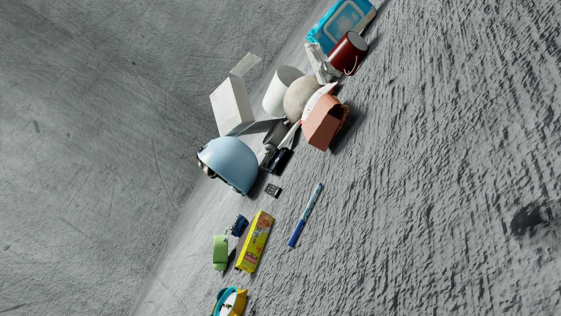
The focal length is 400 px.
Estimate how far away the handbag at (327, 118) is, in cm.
93.4
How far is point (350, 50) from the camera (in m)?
1.03
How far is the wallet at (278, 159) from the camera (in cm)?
120.7
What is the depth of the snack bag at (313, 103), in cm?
114.7
